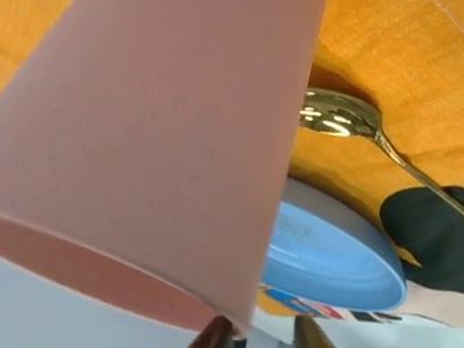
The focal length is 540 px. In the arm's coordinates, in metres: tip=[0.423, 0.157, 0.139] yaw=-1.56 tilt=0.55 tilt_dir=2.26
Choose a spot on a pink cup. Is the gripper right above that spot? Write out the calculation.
Pink cup: pixel (121, 170)
Where the gripper would land: (405, 25)
Error right in the picture ≈ -0.034 m
Error up in the picture ≈ 0.048 m, after correcting for the viewing angle (in raw pixels, the point is below the landing spot)
Picture right, in the arm's axes = (cos(yaw), sin(yaw)) = (cos(-1.56), sin(-1.56)) = (0.011, -1.000)
Picture up, in the arm's axes = (-sin(yaw), cos(yaw)) = (1.000, 0.011)
Move = error right × picture right + error up × picture up = -0.034 × (0.011, -1.000) + 0.048 × (1.000, 0.011) = (0.048, 0.035) m
New position = tip + move = (0.423, 0.157) + (0.048, 0.035) = (0.471, 0.192) m
Length of the move = √(0.048² + 0.035²) = 0.059 m
Lined up (within 0.02 m)? 0.059 ≥ 0.02, so no
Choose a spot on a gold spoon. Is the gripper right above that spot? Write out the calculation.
Gold spoon: pixel (332, 113)
Where the gripper would land: (405, 25)
Error right in the picture ≈ -0.018 m
Error up in the picture ≈ -0.048 m
Picture right, in the arm's axes = (cos(yaw), sin(yaw)) = (cos(-1.56), sin(-1.56)) = (0.011, -1.000)
Picture up, in the arm's axes = (-sin(yaw), cos(yaw)) = (1.000, 0.011)
Move = error right × picture right + error up × picture up = -0.018 × (0.011, -1.000) + (-0.048) × (1.000, 0.011) = (-0.048, 0.017) m
New position = tip + move = (0.423, 0.157) + (-0.048, 0.017) = (0.375, 0.174) m
Length of the move = √((-0.048)² + 0.017²) = 0.051 m
Lined up (within 0.02 m)? 0.051 ≥ 0.02, so no
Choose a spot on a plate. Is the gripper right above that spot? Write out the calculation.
Plate: pixel (328, 256)
Where the gripper would land: (405, 25)
Error right in the picture ≈ -0.003 m
Error up in the picture ≈ -0.257 m
Picture right, in the arm's axes = (cos(yaw), sin(yaw)) = (cos(-1.56), sin(-1.56)) = (0.011, -1.000)
Picture up, in the arm's axes = (-sin(yaw), cos(yaw)) = (1.000, 0.011)
Move = error right × picture right + error up × picture up = -0.003 × (0.011, -1.000) + (-0.257) × (1.000, 0.011) = (-0.257, 0.000) m
New position = tip + move = (0.423, 0.157) + (-0.257, 0.000) = (0.166, 0.157) m
Length of the move = √((-0.257)² + 0.000²) = 0.257 m
Lined up (within 0.02 m)? 0.257 ≥ 0.02, so no
